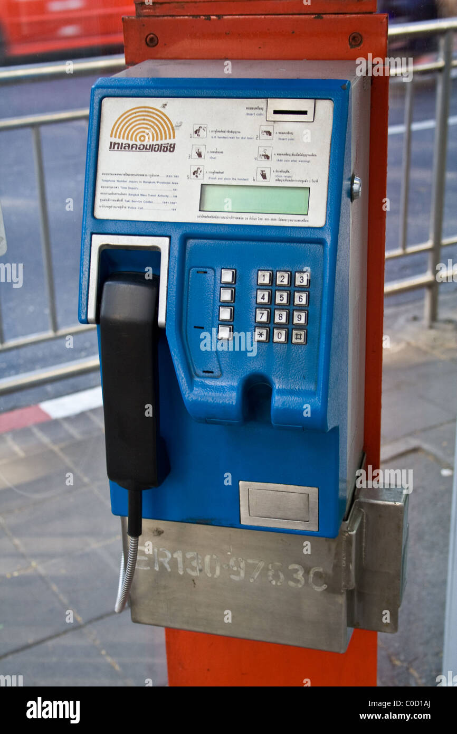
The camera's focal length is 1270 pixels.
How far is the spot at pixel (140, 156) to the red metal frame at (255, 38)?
0.19 m

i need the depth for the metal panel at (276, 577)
1.41 m

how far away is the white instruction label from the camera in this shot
1.23 m

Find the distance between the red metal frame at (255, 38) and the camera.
1.32 m

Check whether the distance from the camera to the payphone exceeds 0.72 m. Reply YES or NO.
YES

